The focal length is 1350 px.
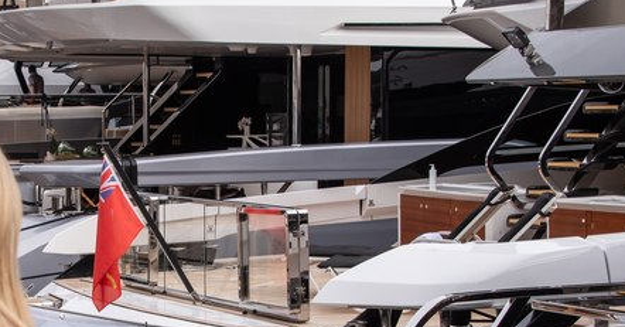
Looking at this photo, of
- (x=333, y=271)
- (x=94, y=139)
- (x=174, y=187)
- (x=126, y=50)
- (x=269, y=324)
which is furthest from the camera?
(x=94, y=139)

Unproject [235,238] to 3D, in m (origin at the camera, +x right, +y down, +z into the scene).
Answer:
(-0.62, 0.60, 10.83)

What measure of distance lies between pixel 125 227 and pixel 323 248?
678 cm

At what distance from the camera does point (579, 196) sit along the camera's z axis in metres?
12.3

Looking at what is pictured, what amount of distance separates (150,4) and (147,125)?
4.53 metres

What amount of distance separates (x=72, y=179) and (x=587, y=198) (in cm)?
654

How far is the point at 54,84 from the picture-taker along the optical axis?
29.9m

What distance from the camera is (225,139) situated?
70.2 ft

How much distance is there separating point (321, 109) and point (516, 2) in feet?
29.6

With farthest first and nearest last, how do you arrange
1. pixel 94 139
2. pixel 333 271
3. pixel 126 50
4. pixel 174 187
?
pixel 94 139
pixel 126 50
pixel 174 187
pixel 333 271

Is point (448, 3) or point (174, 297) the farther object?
point (448, 3)

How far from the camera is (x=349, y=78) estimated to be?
20.2 m

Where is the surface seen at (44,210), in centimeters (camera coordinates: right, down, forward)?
(-374, 64, 1861)

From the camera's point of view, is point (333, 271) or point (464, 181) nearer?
point (333, 271)

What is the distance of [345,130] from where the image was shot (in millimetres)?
20409

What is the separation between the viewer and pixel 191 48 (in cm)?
1986

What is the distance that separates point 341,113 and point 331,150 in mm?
3002

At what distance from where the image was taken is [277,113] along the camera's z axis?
20859 millimetres

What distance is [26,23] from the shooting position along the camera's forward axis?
1741cm

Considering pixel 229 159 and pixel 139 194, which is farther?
pixel 229 159

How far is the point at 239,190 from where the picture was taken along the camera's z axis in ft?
64.6

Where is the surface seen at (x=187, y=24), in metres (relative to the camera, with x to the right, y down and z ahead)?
(-1.58, -1.75, 17.13)

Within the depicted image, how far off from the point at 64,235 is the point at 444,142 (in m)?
5.86
